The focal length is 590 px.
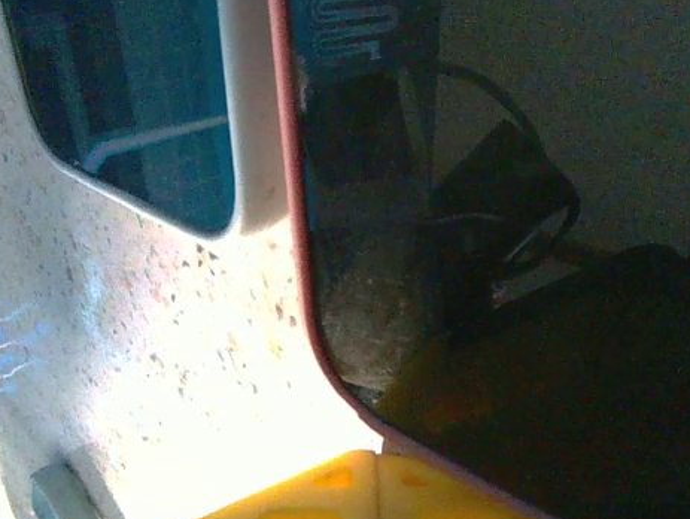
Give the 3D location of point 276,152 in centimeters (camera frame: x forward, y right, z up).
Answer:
(7.6, -0.9, 1.4)

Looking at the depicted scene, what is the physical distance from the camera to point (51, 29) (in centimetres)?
10.0

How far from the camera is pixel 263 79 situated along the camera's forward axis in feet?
0.229

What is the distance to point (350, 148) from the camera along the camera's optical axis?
0.211 feet

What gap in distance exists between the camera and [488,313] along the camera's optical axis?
6.4 cm

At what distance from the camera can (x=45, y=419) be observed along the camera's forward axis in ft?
0.818

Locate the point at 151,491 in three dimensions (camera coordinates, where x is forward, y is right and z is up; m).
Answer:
(0.181, -0.060, -0.071)

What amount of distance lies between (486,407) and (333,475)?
0.025 metres

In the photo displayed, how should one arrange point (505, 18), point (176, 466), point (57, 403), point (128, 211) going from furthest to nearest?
point (57, 403) → point (176, 466) → point (128, 211) → point (505, 18)

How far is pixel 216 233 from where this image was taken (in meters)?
0.084

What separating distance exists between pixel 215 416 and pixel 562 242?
96 millimetres

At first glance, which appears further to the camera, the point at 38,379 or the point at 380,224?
the point at 38,379

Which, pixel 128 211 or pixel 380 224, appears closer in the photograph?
pixel 380 224

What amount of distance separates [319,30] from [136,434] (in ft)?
0.483

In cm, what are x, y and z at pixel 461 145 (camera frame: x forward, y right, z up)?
(6.2, 1.2, 1.2)

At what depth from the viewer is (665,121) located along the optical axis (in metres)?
0.047

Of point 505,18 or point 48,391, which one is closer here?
point 505,18

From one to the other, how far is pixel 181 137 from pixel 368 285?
0.035 metres

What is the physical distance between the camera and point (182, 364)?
133mm

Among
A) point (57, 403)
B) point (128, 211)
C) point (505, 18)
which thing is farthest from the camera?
point (57, 403)

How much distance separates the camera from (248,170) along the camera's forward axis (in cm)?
7.5

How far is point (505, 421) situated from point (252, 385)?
0.061 m

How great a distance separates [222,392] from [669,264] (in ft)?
0.313
